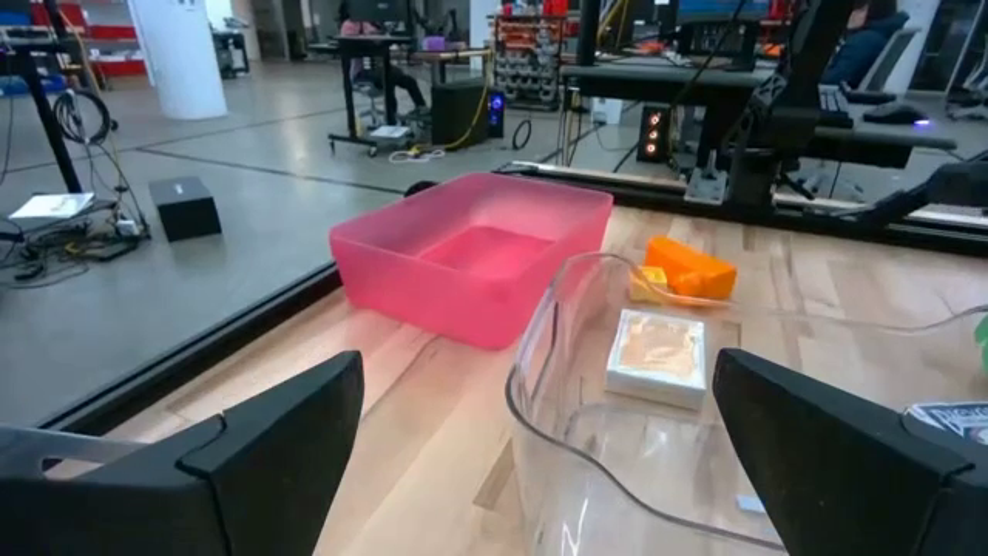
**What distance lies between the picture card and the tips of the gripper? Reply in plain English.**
The straight-line distance between the gripper tips and the picture card is 27.4cm.

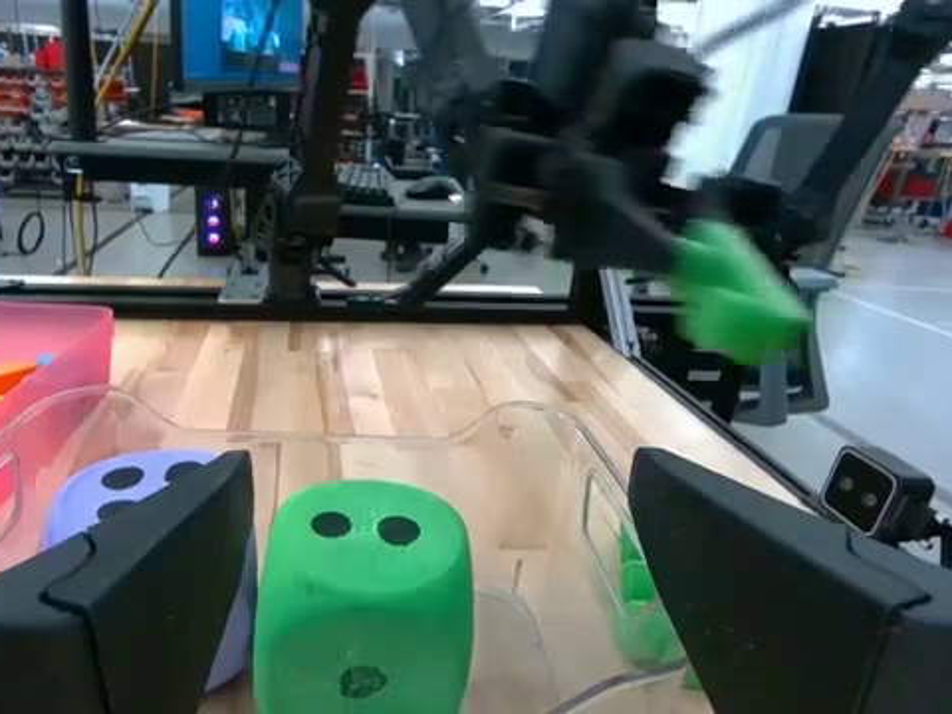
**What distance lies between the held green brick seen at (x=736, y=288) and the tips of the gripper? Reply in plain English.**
The straight-line distance between the gripper tips and the held green brick seen at (x=736, y=288) is 22.6cm.

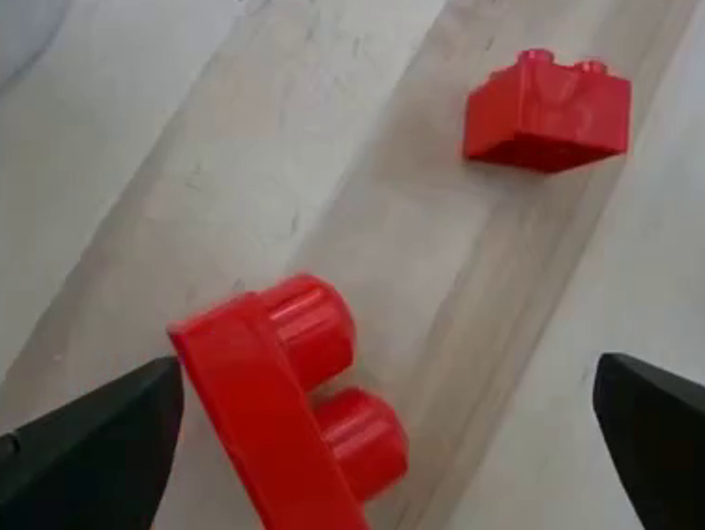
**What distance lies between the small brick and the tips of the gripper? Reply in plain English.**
The straight-line distance between the gripper tips and the small brick is 7.8cm.

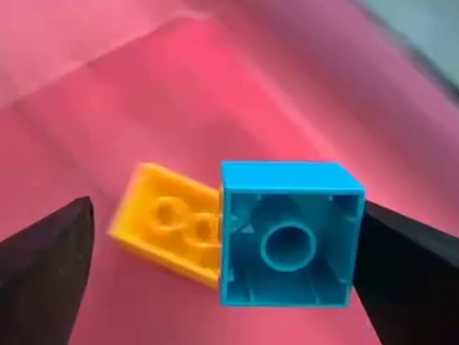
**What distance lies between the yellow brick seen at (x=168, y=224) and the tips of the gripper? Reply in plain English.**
The straight-line distance between the gripper tips and the yellow brick seen at (x=168, y=224) is 5.2cm.

